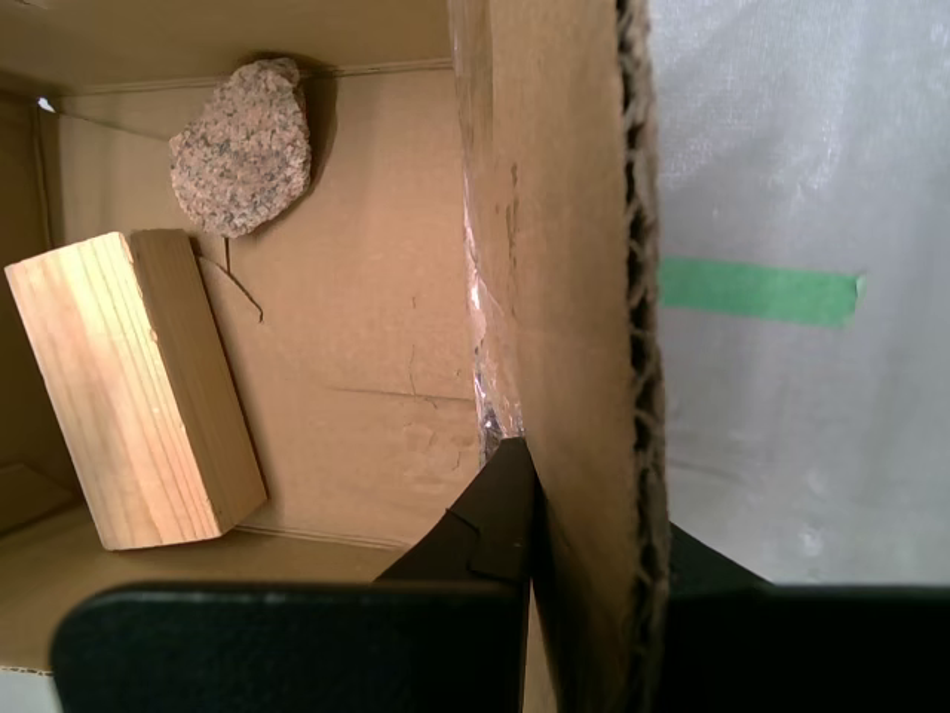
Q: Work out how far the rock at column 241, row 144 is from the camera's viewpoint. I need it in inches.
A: It's roughly 8.2 inches from the lens.
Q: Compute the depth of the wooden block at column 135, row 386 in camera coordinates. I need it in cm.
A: 21.5 centimeters.
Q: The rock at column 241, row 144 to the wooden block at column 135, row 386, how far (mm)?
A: About 98 millimeters, straight-line.
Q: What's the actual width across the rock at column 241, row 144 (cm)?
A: That'd be about 5.4 centimeters.
